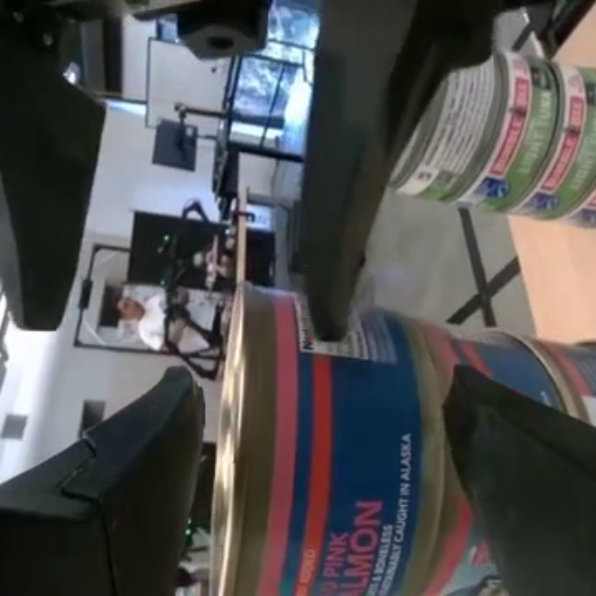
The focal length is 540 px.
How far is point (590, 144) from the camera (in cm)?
26.8
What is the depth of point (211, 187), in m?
4.577
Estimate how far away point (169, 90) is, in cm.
458.2
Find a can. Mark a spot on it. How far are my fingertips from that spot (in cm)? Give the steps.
Where the fingertips would meet: pixel (323, 397), depth ≈ 11.0 cm
Can: pixel (590, 108), depth ≈ 26.6 cm
Ahead = object depth − fingertip depth = 26.6 − 11.0 = 15.6 cm
Right of the fingertips ≈ 14.9 cm
Down from the fingertips ≈ -11.7 cm
Distance = √(ahead² + right² + down²) = √(15.6² + 14.9² + (-11.7)²) = 24.5 cm
